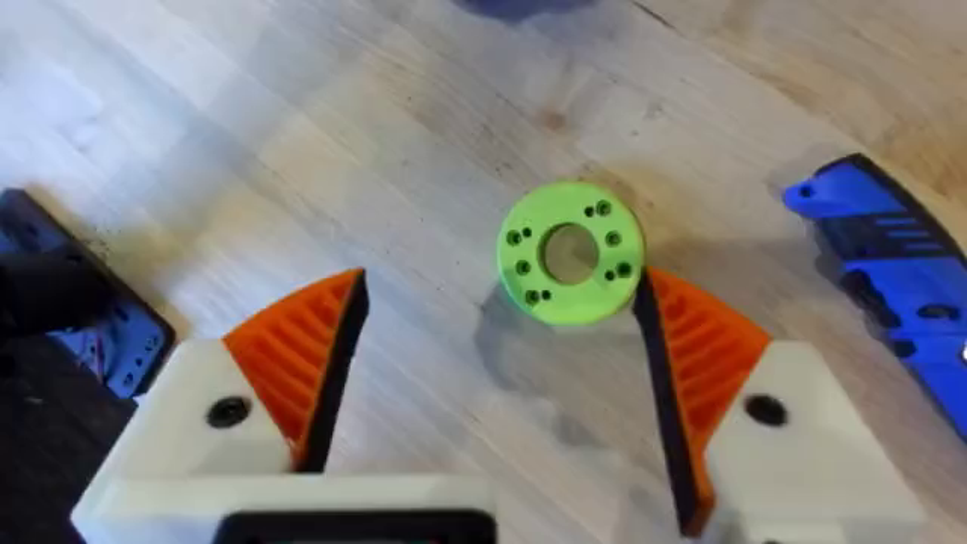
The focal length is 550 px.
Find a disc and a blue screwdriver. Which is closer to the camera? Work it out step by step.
Disc: at (571, 272), depth ≈ 34.9 cm
Blue screwdriver: at (893, 272), depth ≈ 28.1 cm
Compare the depths: 28.1 < 34.9
Answer: blue screwdriver
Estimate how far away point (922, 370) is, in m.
0.290
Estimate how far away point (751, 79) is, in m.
0.325
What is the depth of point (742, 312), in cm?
33.1
